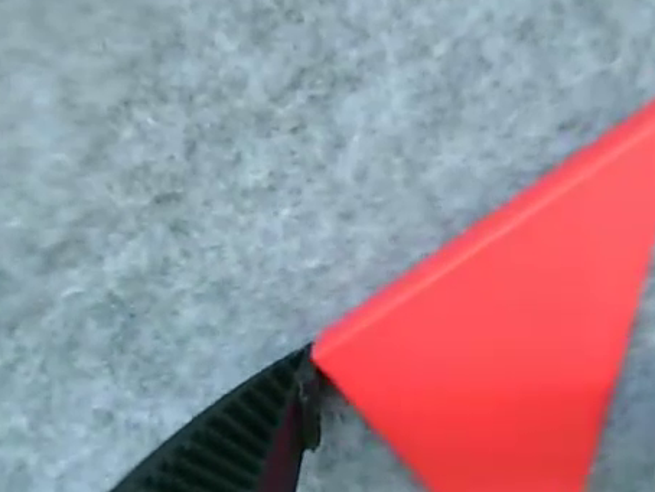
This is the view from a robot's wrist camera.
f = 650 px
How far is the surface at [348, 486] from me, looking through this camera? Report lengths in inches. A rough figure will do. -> Estimated at 5 in.
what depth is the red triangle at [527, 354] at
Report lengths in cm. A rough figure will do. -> I'd say 10 cm.
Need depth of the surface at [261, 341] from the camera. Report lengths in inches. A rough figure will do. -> The surface at [261, 341] sits about 5 in away.
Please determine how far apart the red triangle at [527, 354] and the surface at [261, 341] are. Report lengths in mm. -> Approximately 45 mm.
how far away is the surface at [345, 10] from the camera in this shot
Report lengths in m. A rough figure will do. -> It's 0.09 m away.
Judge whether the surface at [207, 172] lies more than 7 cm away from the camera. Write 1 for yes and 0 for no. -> 1
